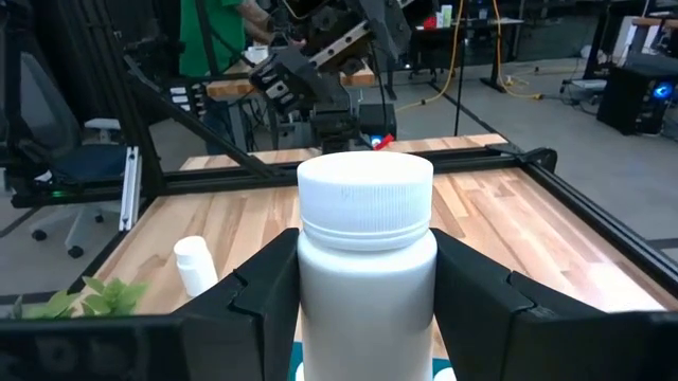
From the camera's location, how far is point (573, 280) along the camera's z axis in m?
0.417

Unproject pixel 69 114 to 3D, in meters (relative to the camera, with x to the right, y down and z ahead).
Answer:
(-1.650, -0.449, 2.101)

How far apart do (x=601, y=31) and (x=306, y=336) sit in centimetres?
470.6

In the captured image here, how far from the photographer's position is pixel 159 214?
616 millimetres

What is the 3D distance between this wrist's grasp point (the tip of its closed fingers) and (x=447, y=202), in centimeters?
51.0

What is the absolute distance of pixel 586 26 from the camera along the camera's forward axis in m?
4.669

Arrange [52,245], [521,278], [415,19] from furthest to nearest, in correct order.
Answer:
1. [52,245]
2. [415,19]
3. [521,278]

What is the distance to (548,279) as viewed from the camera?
0.422 meters

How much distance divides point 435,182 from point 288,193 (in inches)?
11.00

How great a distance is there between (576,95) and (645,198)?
2084mm

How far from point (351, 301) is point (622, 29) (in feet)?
15.303

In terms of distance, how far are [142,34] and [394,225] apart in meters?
1.848

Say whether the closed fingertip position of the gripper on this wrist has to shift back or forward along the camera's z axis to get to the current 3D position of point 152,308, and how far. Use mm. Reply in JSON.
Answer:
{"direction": "forward", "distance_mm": 312}

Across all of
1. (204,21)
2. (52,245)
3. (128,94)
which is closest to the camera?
(128,94)

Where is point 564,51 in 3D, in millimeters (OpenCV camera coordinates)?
(3234, -1944, 4859)

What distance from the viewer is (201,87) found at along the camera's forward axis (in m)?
1.615

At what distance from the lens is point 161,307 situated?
422 mm

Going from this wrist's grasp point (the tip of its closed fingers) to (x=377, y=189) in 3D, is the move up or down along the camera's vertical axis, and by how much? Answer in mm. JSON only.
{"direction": "up", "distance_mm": 18}

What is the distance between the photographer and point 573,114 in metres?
3.344

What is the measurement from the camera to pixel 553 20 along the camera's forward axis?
446.8 centimetres

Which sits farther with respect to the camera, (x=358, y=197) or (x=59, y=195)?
(x=59, y=195)

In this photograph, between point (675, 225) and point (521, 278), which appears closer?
point (521, 278)

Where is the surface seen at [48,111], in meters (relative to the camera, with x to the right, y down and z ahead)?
(-1.675, -0.441, 1.977)

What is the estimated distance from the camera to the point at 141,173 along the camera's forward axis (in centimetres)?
63.5

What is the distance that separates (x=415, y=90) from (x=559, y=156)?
2136 millimetres

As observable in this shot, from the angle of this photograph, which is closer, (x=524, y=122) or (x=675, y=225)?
(x=675, y=225)

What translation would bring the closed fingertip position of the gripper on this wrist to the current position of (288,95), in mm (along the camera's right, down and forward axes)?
(-59, -110, 233)
